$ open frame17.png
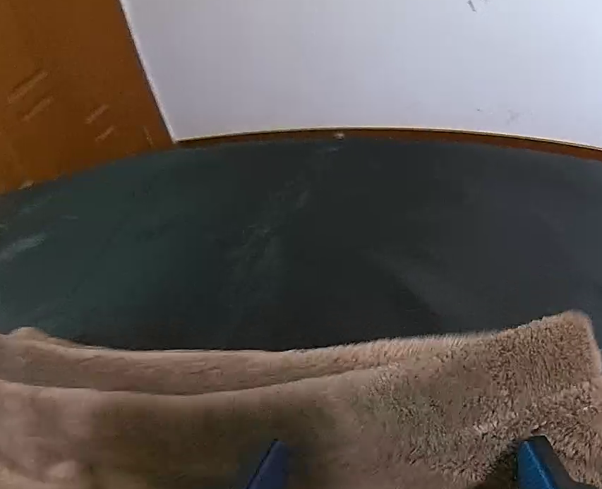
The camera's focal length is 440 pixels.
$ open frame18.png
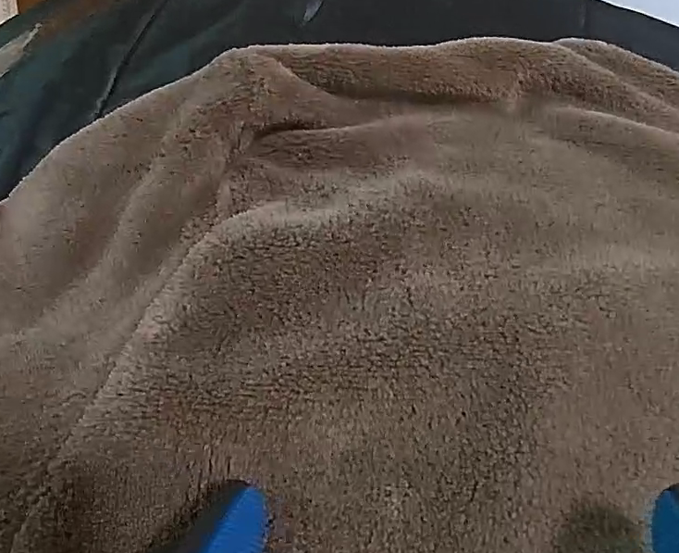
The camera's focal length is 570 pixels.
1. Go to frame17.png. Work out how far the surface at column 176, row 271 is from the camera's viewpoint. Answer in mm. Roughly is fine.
264 millimeters
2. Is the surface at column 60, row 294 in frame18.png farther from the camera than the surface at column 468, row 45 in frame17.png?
Nope
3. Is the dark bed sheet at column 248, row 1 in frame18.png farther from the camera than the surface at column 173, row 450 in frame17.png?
Yep
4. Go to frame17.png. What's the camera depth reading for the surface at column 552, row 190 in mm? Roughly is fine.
237 millimeters
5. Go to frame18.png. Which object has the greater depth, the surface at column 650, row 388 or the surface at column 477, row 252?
The surface at column 477, row 252
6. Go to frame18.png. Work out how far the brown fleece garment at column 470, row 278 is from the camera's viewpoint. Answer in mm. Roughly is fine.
146 millimeters
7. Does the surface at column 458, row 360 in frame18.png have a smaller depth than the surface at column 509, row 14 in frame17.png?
Yep
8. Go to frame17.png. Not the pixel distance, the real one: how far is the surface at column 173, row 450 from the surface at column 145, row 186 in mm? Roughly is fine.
270 millimeters
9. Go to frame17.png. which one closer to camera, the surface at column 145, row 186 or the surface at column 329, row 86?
The surface at column 145, row 186
